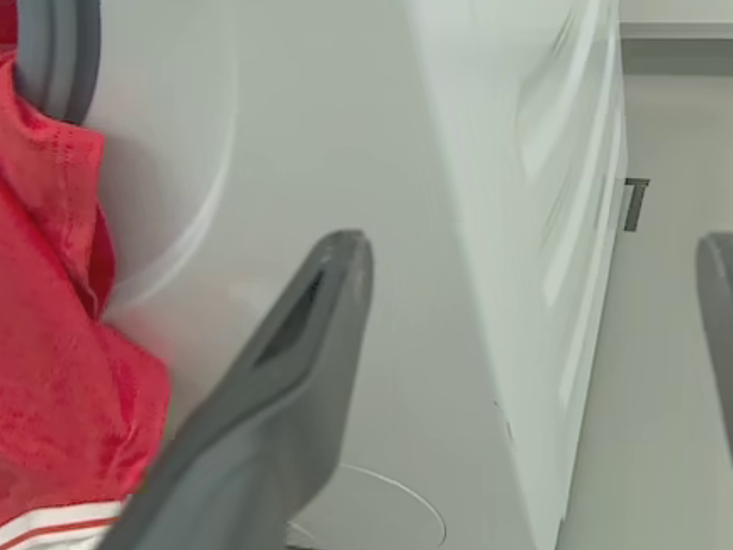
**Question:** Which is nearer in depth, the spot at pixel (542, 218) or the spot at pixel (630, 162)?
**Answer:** The spot at pixel (542, 218).

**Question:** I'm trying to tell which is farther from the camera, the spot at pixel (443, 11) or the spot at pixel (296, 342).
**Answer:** The spot at pixel (443, 11).

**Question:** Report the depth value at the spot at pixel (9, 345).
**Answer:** Roughly 41.6 cm.

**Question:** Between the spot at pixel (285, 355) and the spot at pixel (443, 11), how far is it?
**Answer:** Roughly 23.1 cm.

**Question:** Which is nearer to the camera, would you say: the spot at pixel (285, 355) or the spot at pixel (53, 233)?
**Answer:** The spot at pixel (285, 355).

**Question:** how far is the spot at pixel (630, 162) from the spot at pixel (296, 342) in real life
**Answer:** Roughly 84.1 cm.

